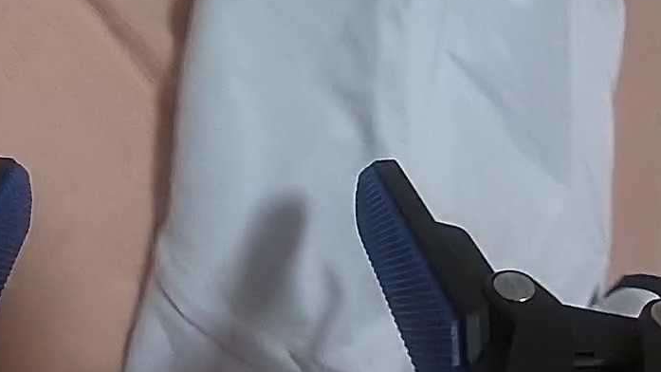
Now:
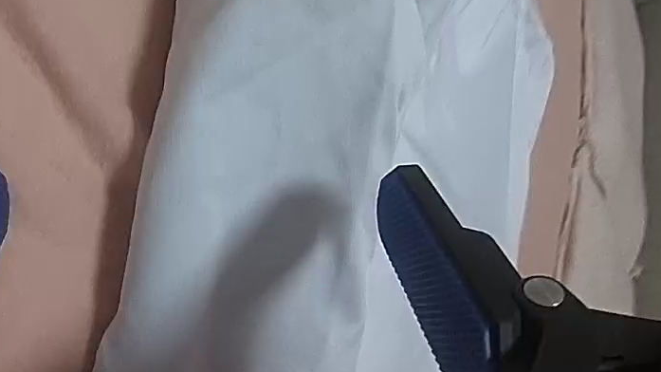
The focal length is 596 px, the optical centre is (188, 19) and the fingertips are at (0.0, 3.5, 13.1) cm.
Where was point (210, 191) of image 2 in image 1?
[238, 84]
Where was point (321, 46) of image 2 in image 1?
out of view
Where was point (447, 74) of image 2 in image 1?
[492, 1]
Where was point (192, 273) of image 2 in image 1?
[231, 163]
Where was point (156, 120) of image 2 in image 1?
[188, 32]
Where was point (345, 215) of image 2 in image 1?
[366, 97]
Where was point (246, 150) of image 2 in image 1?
[265, 44]
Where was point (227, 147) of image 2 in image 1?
[248, 43]
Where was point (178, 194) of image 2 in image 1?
[211, 90]
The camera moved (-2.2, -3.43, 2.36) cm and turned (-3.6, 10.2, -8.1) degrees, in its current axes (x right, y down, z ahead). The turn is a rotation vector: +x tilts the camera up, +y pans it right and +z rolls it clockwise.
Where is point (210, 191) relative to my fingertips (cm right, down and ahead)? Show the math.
In image 1: (238, 84)
Lens distortion: small
With the camera's turn undone = (238, 84) rotated by (3.6, -10.2, 8.1) degrees = (125, 45)
Disparity in y = 45 − 191 = -146 px
Pixels from centre = 45 − 19 = 26 px
Depth = (focal length × move down − pixels from centre × move ahead) ÷ disparity = (596 × (-3.43) − 26 × 2.36) ÷ (-146) = (-2044.28 − 61.36) ÷ (-146) = -2105.64 ÷ (-146) = 14.4 cm
Right of the camera = (x − centre x) × depth ÷ focal length = (210 − 188) × 14.4 ÷ 596 = 0.5 cm
Down from the camera = (y − centre y) × depth ÷ focal length = (191 − 19) × 14.4 ÷ 596 = 4.2 cm
Offset = (right, down, depth) − fingertips = (0.5, 4.2, 14.4) − (0.0, 3.5, 13.1) = (0.5, 0.7, 1.3) cm
If I closed now, would that point be between the fingertips? maybe
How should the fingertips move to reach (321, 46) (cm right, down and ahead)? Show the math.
In image 1: out of view, so can't triangulate
Estimated depth ≈ 14.5 cm
Right of the camera = (x − centre x) × depth ÷ focal length = (321 − 188) × 14.5 ÷ 596 = 3.2 cm
Down from the camera = (y − centre y) × depth ÷ focal length = (46 − 19) × 14.5 ÷ 596 = 0.7 cm
Offset = (right, down, depth) − fingertips = (3.2, 0.7, 14.5) − (0.0, 3.5, 13.1) = (3.2, -2.8, 1.4) cm
If I closed now, would that point be between the fingertips? no
